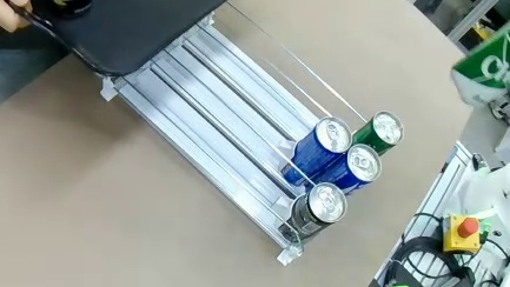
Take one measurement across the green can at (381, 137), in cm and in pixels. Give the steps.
Physical size ~ 4.7 cm
Edges: (368, 122), (391, 147)
Size in the image = sqrt((391 - 368)**2 + (147 - 122)**2) = 34 px
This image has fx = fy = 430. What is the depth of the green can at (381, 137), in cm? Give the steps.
Distance from the camera = focal length * physical size / size in the image = 430 * 4.7 / 34 = 59.4 cm
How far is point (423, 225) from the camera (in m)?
0.880
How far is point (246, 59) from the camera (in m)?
0.708
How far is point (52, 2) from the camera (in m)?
0.433
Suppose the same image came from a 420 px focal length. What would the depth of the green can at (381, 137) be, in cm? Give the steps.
Distance from the camera = focal length * physical size / size in the image = 420 * 4.7 / 34 = 58.1 cm
